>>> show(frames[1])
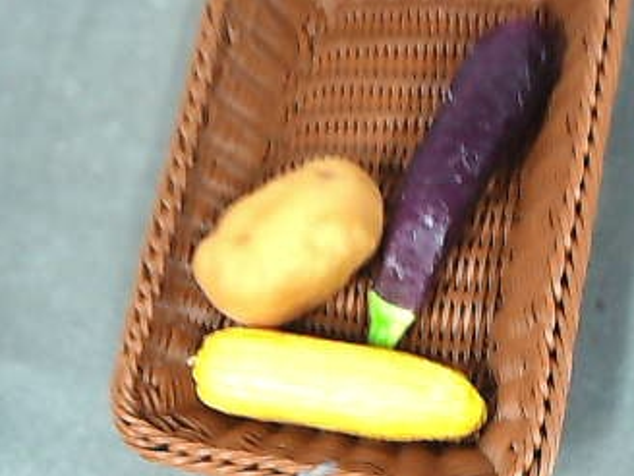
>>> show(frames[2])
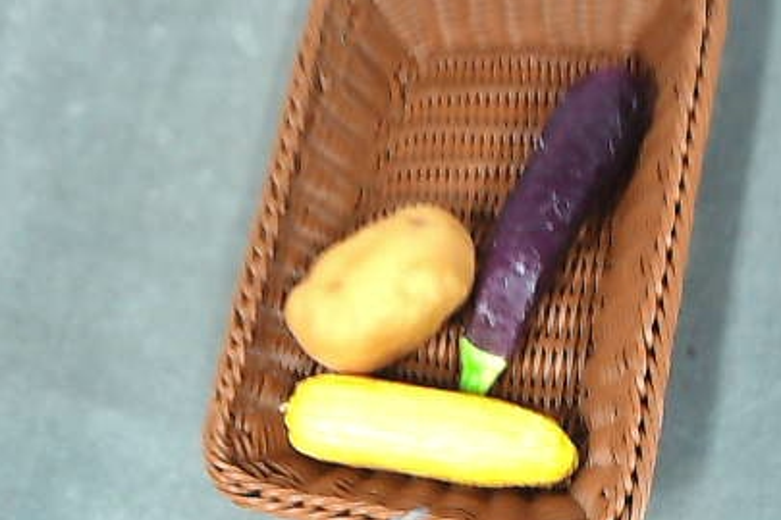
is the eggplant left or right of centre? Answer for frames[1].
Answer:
right
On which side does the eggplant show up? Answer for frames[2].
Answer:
right
